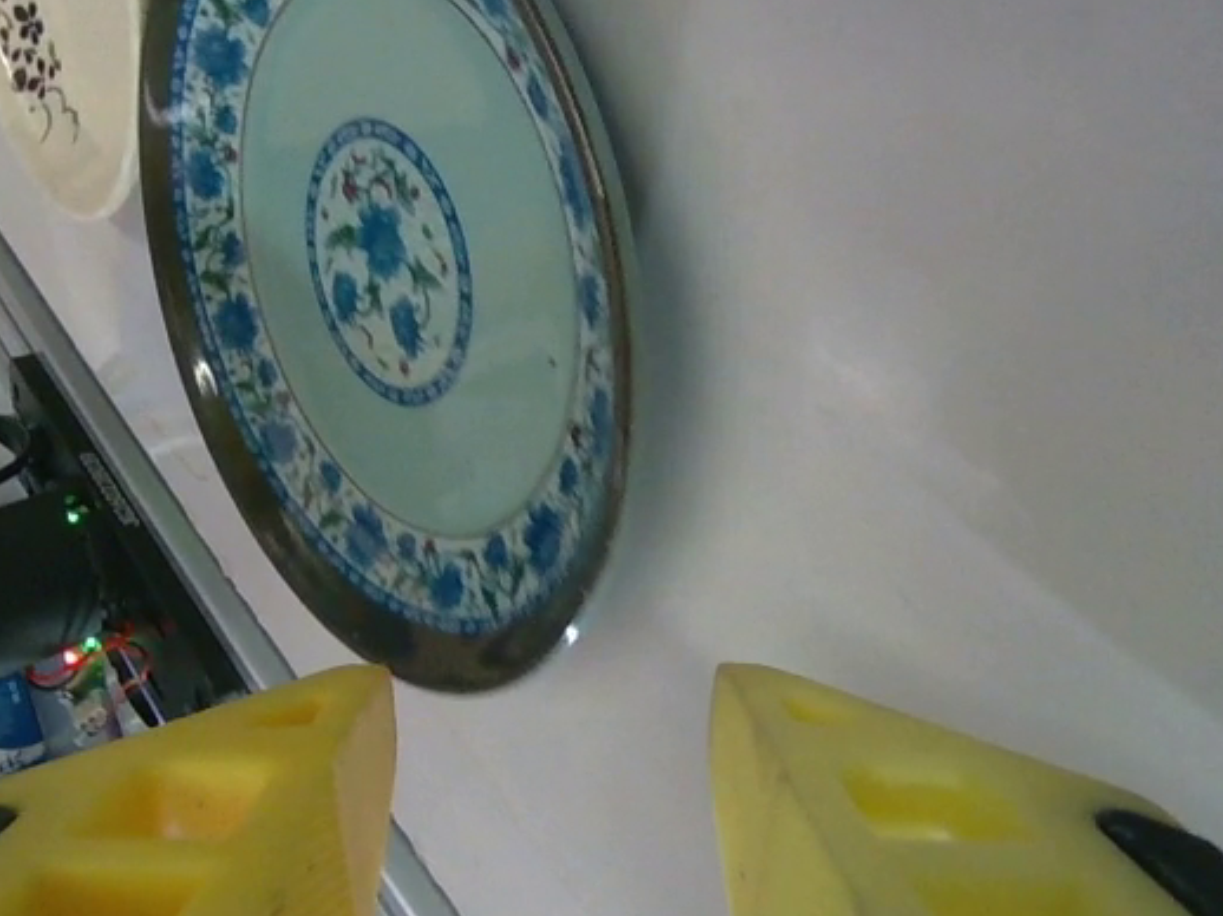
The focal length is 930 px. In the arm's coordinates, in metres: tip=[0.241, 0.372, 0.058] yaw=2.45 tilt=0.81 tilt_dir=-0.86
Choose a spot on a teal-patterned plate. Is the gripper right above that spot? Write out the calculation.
Teal-patterned plate: pixel (378, 263)
Where the gripper would land: (796, 555)
Gap right in the picture ≈ -0.089 m
Gap up in the picture ≈ 0.025 m
Picture right, in the arm's axes = (cos(yaw), sin(yaw)) = (cos(2.45), sin(2.45)) = (-0.770, 0.638)
Picture up, in the arm's axes = (-sin(yaw), cos(yaw)) = (-0.638, -0.770)
Move = gap right * picture right + gap up * picture up = -0.089 * (-0.770, 0.638) + 0.025 * (-0.638, -0.770) = (0.053, -0.076) m
Goal = tip + move = (0.241, 0.372) + (0.053, -0.076) = (0.294, 0.296) m
Length of the move = sqrt(0.053^2 + (-0.076)^2) = 0.093 m
Lined up (within 0.02 m)? 0.093 >= 0.02, so no
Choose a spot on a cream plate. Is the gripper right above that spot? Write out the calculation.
Cream plate: pixel (27, 1)
Where the gripper would land: (796, 555)
Gap right in the picture ≈ -0.272 m
Gap up in the picture ≈ 0.077 m
Picture right, in the arm's axes = (cos(yaw), sin(yaw)) = (cos(2.45), sin(2.45)) = (-0.770, 0.638)
Picture up, in the arm's axes = (-sin(yaw), cos(yaw)) = (-0.638, -0.770)
Move = gap right * picture right + gap up * picture up = -0.272 * (-0.770, 0.638) + 0.077 * (-0.638, -0.770) = (0.160, -0.233) m
Goal = tip + move = (0.241, 0.372) + (0.160, -0.233) = (0.401, 0.139) m
Length of the move = sqrt(0.160^2 + (-0.233)^2) = 0.283 m
Lined up (within 0.02 m)? 0.283 >= 0.02, so no
